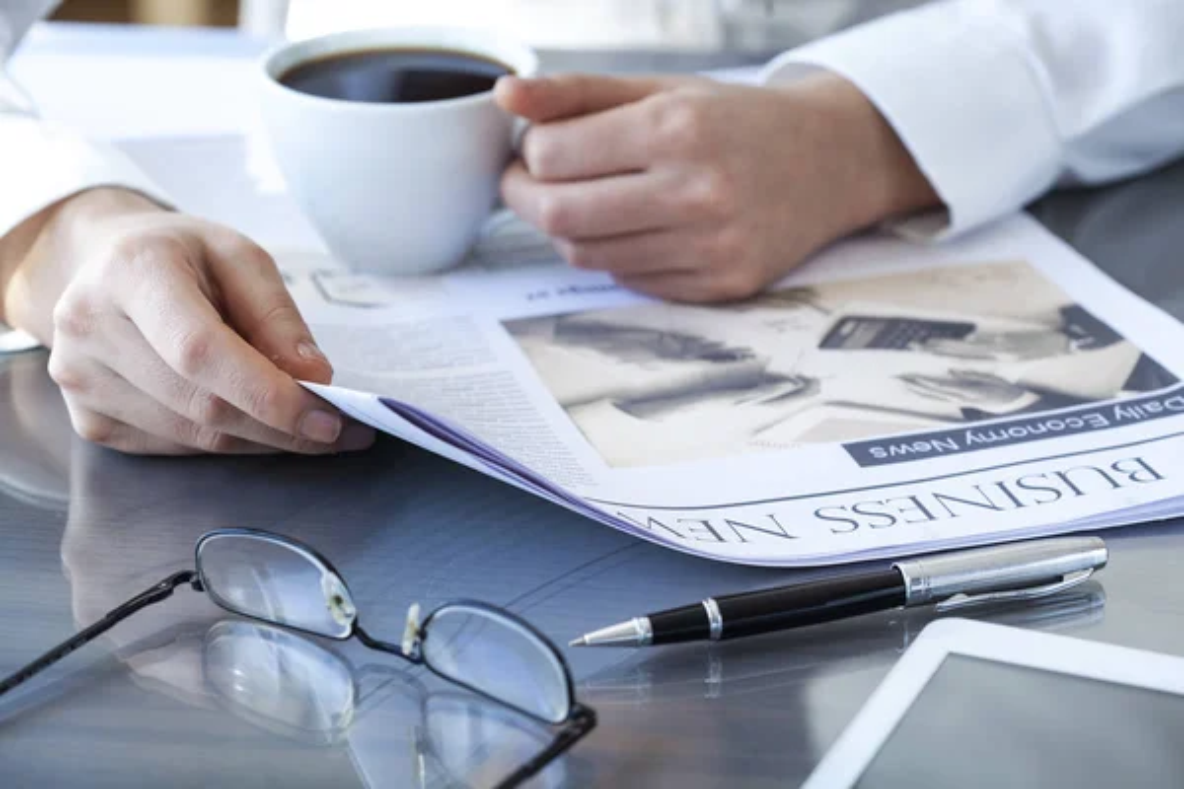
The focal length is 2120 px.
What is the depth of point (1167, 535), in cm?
56.4
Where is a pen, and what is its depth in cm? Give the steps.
Pixel: (875, 592)
Opposite edges: (571, 644), (1108, 553)
Size in the image = sqrt((1108 - 571)^2 + (644 - 553)^2) = 545 px
True size: about 13.6 cm
Depth = focal length * true size / size in the image = 2120 * 13.6 / 545 = 52.9 cm
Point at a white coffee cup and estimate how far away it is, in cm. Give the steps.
Pixel: (391, 152)
Opposite edges: (263, 121), (498, 180)
Size in the image = sqrt((498 - 263)^2 + (180 - 121)^2) = 242 px
True size: about 7.9 cm
Depth = focal length * true size / size in the image = 2120 * 7.9 / 242 = 69.2 cm
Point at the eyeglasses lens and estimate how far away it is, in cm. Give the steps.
Pixel: (275, 584)
Opposite edges: (198, 551), (354, 618)
Size in the image = sqrt((354 - 198)^2 + (618 - 551)^2) = 170 px
True size: about 4.3 cm
Depth = focal length * true size / size in the image = 2120 * 4.3 / 170 = 53.6 cm
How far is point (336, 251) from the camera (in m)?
0.714
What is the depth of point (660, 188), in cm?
69.5
